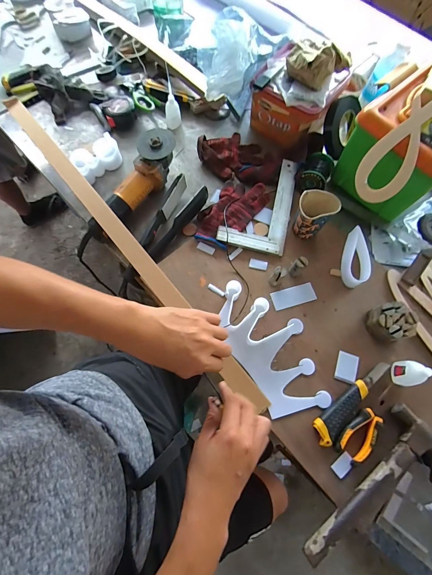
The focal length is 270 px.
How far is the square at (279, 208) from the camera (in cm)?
64.4
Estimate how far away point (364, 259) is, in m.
0.571
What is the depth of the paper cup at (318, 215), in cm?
59.1
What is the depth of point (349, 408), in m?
0.497
